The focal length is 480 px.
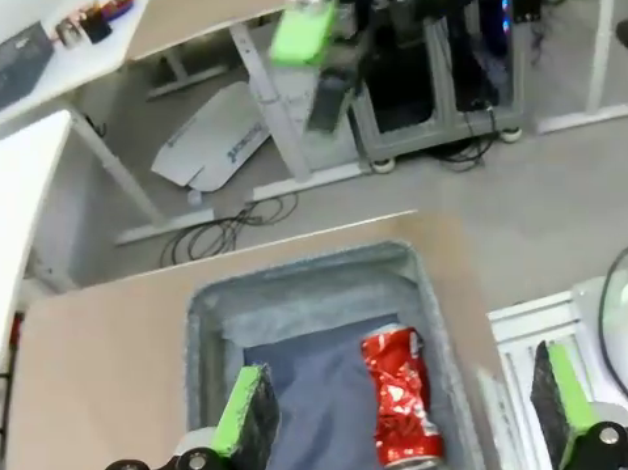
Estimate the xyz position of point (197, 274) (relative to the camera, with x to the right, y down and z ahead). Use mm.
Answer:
(-139, 47, 553)

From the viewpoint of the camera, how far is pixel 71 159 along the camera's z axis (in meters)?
2.06

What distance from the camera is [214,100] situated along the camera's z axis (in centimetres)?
205.7

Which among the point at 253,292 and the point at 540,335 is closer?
the point at 253,292

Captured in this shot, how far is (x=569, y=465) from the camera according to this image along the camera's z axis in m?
0.08

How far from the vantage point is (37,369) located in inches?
20.97

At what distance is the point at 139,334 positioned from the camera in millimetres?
526

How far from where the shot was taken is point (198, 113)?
2035 millimetres

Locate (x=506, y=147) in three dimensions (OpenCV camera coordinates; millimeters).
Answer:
(682, -312, 1574)

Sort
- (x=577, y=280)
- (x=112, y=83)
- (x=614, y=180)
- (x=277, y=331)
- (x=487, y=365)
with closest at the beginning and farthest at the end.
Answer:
(x=487, y=365) → (x=277, y=331) → (x=577, y=280) → (x=614, y=180) → (x=112, y=83)

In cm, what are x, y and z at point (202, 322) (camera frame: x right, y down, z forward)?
(-10.6, 8.4, 44.1)

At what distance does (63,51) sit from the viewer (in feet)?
4.41

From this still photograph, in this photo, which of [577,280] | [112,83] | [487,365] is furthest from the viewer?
[112,83]

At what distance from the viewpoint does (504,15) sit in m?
1.24

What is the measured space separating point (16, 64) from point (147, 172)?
0.87 metres

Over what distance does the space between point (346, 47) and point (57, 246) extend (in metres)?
1.89

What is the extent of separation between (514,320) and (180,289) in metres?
0.42

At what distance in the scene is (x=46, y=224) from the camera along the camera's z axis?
5.890ft

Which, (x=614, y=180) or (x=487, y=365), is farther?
(x=614, y=180)

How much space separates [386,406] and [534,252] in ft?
3.71

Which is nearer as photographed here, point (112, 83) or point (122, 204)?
point (122, 204)

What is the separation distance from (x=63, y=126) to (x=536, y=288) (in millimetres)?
1274

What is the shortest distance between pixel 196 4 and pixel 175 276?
3.237 feet
